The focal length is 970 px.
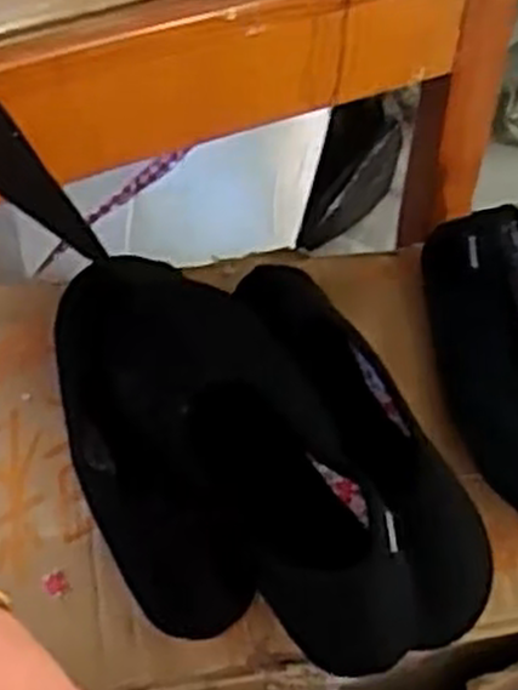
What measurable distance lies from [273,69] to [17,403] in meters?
0.278

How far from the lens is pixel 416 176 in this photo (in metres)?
0.735

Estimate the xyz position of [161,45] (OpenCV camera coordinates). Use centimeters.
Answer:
(-5.0, -15.3, 48.9)

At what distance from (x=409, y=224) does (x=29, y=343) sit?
0.989 ft

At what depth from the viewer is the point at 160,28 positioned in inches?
18.94

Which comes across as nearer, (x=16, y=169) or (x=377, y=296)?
(x=16, y=169)

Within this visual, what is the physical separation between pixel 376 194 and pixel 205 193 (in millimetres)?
201

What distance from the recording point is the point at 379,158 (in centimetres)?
108.1

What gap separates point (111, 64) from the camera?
1.590 ft

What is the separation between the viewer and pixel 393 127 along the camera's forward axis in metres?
1.073

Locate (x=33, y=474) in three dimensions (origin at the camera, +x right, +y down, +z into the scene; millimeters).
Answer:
(-141, 80, 630)

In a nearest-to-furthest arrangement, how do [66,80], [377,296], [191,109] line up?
[66,80], [191,109], [377,296]

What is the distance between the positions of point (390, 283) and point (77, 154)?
281 mm

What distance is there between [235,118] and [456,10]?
0.491 ft

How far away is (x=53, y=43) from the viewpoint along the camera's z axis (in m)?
0.470

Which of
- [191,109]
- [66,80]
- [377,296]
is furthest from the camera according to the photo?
[377,296]

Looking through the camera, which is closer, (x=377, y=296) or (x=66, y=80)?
(x=66, y=80)

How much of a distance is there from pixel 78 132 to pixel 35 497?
0.764ft

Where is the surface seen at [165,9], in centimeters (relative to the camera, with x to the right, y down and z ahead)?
(-4.7, -16.9, 47.9)

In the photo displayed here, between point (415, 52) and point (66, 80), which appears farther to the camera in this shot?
point (415, 52)

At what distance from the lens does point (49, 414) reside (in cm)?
67.1

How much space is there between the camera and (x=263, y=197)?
3.426 feet

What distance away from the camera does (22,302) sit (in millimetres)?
724
